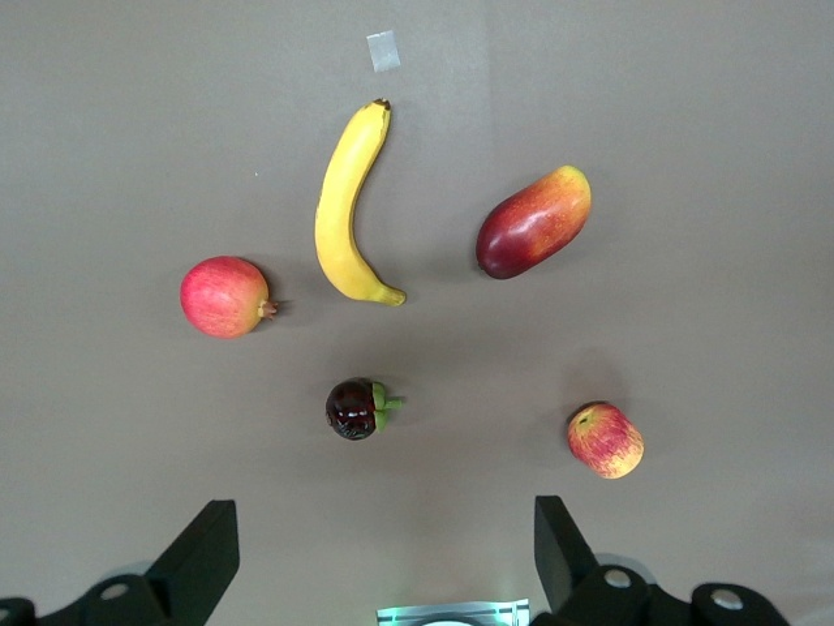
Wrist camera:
Would moving right or moving left take the gripper away from the apple @ (605, 438)?
Answer:
left
Which direction, right or left, gets the banana @ (347, 208) over to the apple @ (605, 438)?
Answer:
right
Direction in the image for moving the apple @ (605, 438) to the banana @ (347, 208)? Answer up or down.
Answer:
up
